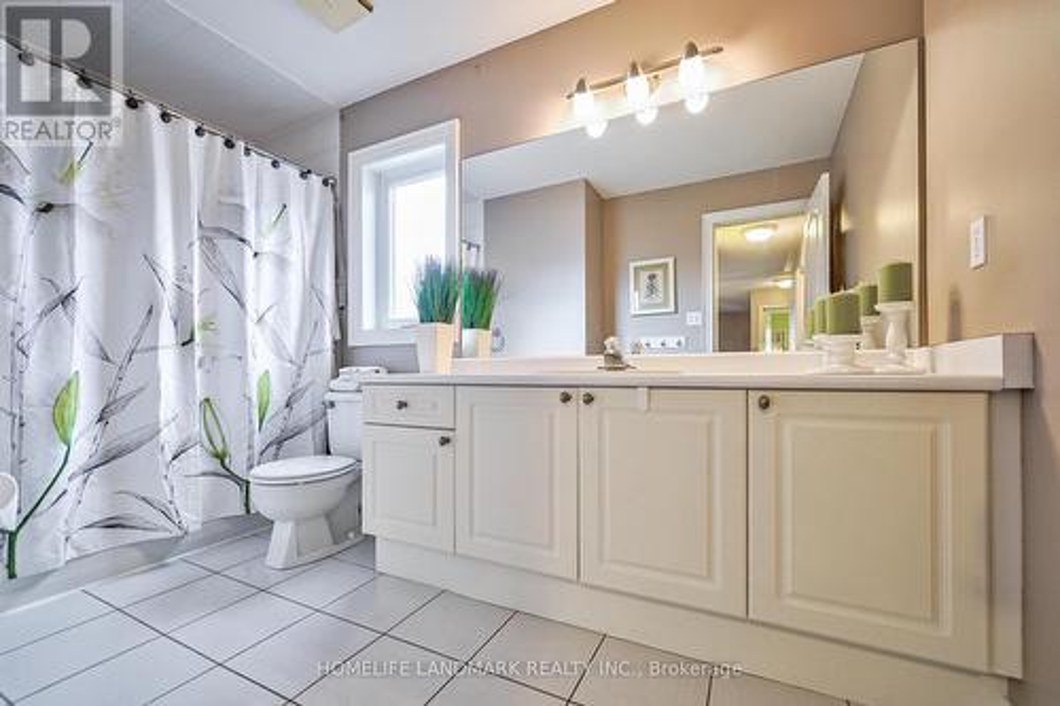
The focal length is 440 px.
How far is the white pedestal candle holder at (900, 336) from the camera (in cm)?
121.7
